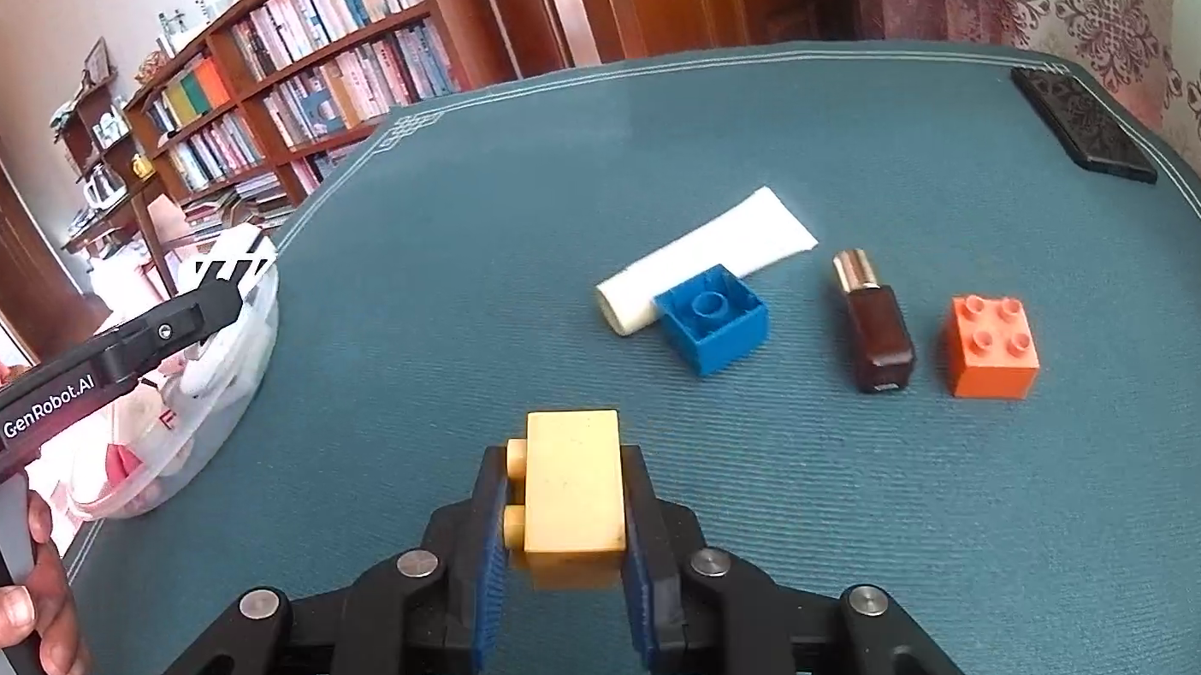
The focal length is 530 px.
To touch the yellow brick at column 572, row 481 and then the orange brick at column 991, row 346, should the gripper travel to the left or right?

right

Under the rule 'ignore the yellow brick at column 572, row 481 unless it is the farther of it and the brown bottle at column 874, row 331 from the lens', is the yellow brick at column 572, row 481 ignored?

yes

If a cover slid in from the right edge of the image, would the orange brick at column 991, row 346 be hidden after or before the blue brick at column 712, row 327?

before

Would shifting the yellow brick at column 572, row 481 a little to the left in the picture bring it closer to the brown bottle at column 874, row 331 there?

no

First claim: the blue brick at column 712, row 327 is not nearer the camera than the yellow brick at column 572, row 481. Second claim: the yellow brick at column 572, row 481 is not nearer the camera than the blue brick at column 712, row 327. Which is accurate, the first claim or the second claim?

the first claim

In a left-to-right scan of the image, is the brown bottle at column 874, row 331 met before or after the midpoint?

after

